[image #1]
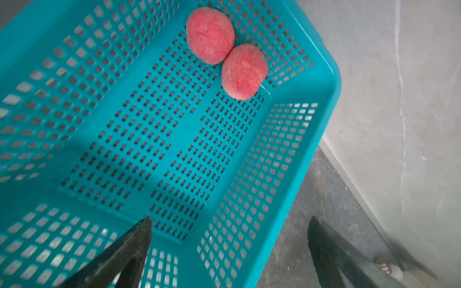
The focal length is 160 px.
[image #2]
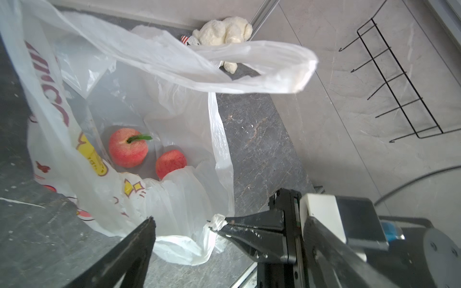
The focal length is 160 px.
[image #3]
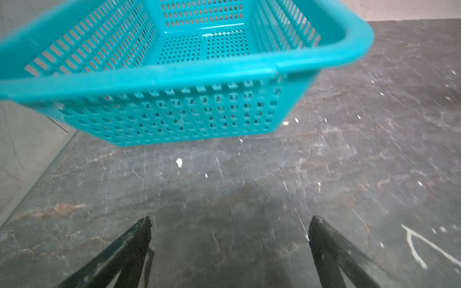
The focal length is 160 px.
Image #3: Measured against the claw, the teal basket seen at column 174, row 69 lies left.
